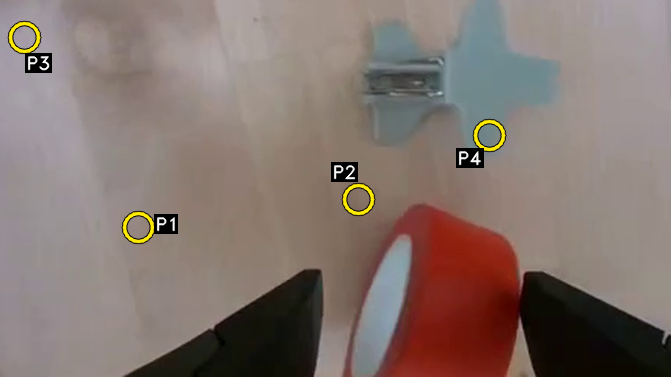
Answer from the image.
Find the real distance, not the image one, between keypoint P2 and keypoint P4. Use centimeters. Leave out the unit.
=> 5.1
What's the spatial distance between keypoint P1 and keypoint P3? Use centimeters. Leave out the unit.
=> 6.6
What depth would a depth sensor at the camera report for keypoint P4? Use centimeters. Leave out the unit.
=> 16.8
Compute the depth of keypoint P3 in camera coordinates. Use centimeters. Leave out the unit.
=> 15.5
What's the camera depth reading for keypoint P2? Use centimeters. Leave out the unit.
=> 16.9
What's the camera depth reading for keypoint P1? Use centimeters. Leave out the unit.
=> 16.6
